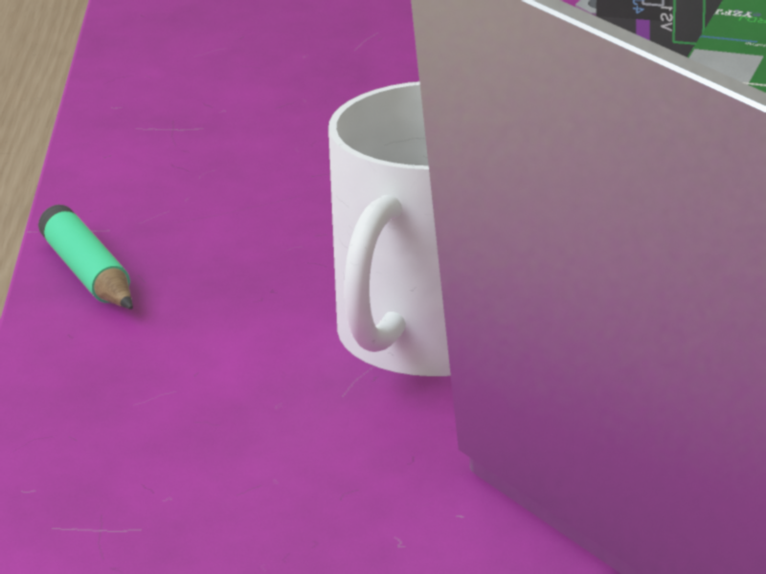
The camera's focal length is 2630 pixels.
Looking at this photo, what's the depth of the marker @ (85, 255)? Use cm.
approx. 113.6 cm
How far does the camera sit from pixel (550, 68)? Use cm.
approx. 84.9 cm
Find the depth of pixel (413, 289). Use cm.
approx. 105.0 cm
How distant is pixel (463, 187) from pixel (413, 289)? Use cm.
approx. 13.3 cm
